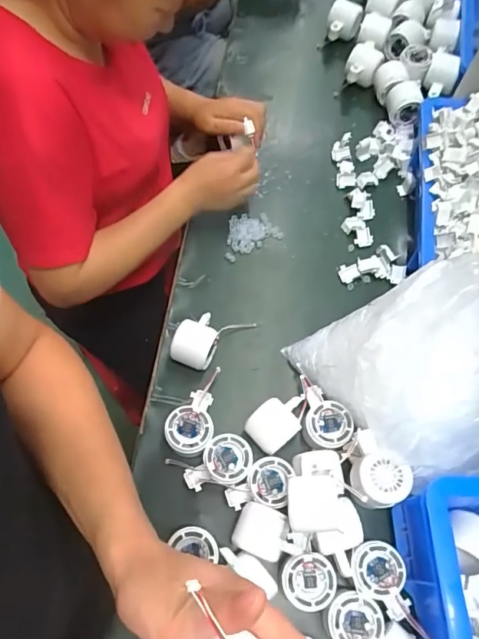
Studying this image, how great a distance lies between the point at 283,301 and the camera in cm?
70.4

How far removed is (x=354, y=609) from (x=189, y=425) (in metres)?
0.271

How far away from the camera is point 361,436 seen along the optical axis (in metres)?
0.538

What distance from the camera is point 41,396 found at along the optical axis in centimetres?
34.4

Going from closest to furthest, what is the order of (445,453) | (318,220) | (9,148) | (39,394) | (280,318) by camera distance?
(39,394) → (445,453) → (9,148) → (280,318) → (318,220)

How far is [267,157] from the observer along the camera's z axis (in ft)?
2.659

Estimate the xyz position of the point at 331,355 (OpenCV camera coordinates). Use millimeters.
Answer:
(116, 47, 591)

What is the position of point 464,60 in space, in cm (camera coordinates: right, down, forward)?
(39.4, -45.4, 86.2)

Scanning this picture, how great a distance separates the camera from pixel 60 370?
0.368m

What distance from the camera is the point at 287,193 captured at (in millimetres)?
802

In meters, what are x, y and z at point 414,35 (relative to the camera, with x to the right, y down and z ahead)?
(0.330, -0.533, 0.923)

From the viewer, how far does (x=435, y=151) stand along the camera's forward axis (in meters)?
0.717

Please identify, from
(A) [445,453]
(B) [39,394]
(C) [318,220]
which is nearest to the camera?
(B) [39,394]

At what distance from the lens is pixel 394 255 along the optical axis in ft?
2.403

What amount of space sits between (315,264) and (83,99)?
39.3cm

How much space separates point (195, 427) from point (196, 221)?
13.36 inches

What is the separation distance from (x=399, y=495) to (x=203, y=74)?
1115 millimetres

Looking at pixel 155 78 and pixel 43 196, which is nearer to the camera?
pixel 43 196

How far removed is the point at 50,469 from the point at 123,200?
0.469 meters

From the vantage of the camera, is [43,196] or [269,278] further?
[269,278]

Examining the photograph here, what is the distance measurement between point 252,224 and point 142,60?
27.3 centimetres

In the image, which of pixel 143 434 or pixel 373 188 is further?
pixel 373 188

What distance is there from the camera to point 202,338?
62.4 cm
